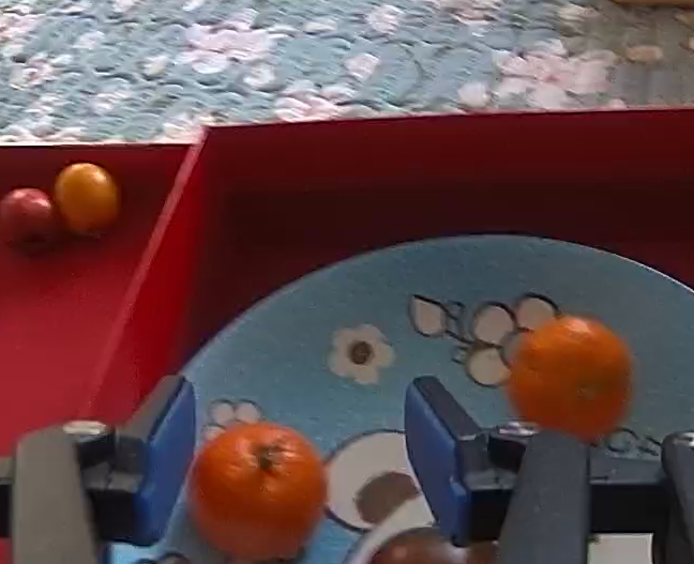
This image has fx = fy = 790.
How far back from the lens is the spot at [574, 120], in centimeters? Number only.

27.8

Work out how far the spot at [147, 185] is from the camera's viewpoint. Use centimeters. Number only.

36.3

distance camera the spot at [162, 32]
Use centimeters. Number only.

50.4

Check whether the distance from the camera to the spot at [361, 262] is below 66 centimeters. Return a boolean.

true

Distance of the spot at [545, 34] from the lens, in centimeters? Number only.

44.4

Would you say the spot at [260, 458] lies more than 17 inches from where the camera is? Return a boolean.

false

